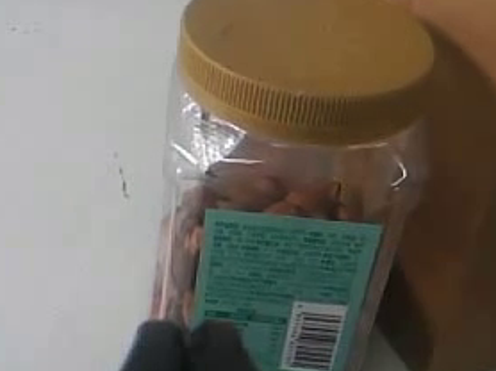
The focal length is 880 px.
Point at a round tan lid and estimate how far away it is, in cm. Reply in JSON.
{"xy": [293, 57], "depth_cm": 26.9}
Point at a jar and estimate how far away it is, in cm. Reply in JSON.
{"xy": [293, 154], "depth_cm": 27.3}
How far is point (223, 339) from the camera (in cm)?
10.7
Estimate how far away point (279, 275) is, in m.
0.310
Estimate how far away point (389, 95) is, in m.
0.258
